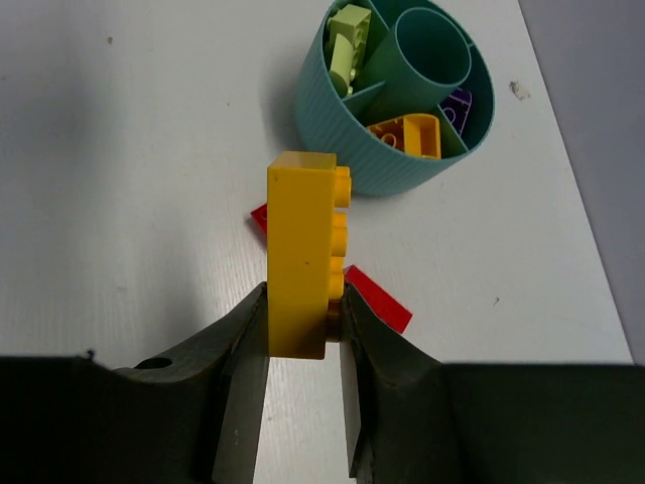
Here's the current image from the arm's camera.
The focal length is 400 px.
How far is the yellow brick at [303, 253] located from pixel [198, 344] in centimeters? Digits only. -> 4.3
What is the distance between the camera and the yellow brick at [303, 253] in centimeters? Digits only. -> 12.0
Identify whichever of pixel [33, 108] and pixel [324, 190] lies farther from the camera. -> pixel [33, 108]
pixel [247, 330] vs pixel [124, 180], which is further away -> pixel [124, 180]
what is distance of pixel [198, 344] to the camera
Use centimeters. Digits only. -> 8.9
